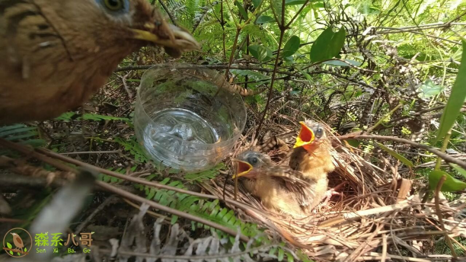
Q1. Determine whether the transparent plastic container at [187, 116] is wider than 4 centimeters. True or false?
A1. True.

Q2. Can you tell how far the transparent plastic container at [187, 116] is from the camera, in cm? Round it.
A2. 24

